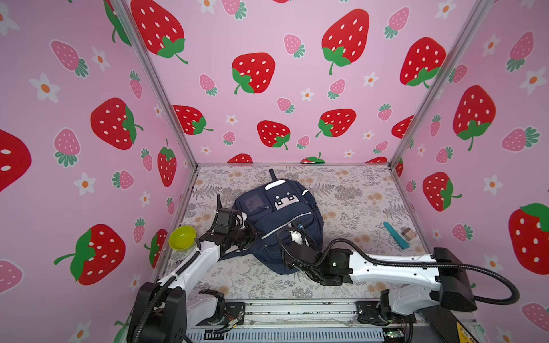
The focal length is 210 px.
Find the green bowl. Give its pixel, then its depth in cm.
(180, 237), 92.1 cm
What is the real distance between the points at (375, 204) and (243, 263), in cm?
70.8
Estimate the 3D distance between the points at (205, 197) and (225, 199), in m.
0.11
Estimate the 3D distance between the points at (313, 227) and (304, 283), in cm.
22.1
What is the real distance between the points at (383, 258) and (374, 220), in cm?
55.9
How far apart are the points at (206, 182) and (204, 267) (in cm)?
70.1
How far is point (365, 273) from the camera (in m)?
0.48
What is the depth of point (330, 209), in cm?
105.2
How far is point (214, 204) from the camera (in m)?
1.07
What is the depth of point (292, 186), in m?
1.06
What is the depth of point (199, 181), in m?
1.17
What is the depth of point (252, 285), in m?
0.82
